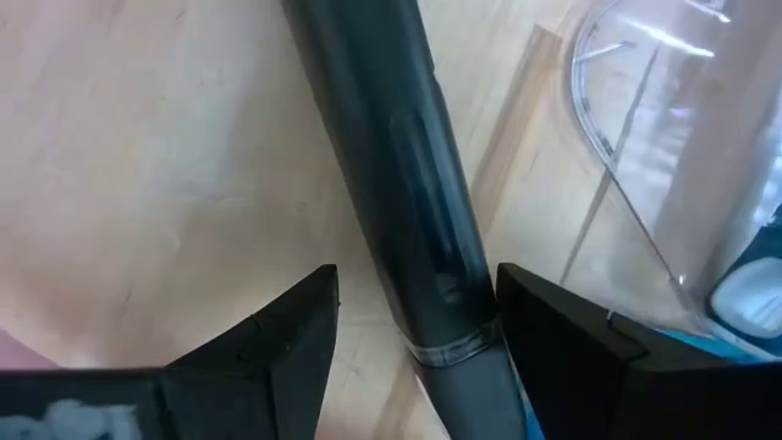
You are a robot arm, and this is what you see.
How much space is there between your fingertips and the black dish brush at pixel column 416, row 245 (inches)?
0.6in.

